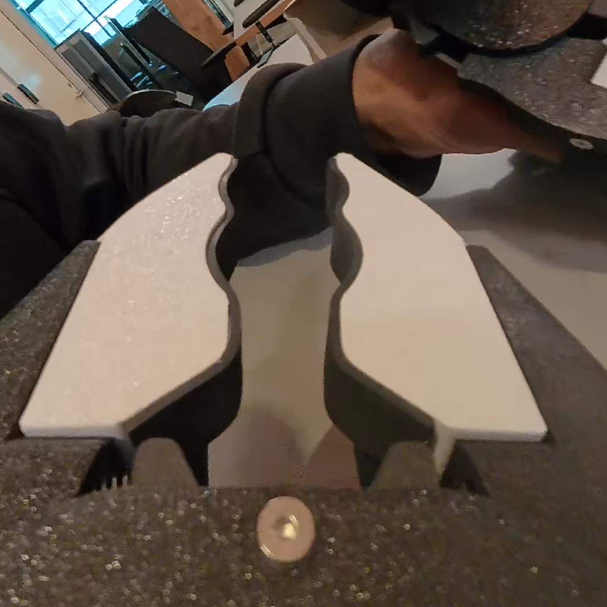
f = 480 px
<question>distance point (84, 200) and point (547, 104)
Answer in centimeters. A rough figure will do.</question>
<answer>It's about 30 cm.</answer>
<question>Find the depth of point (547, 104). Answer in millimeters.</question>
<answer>It's about 122 mm away.</answer>
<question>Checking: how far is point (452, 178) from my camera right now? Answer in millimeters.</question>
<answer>Estimated at 250 mm.</answer>
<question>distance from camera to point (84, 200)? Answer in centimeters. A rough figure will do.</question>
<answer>The camera is 33 cm from point (84, 200).</answer>
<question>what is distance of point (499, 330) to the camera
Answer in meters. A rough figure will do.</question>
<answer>About 0.08 m.</answer>
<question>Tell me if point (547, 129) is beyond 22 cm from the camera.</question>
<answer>no</answer>
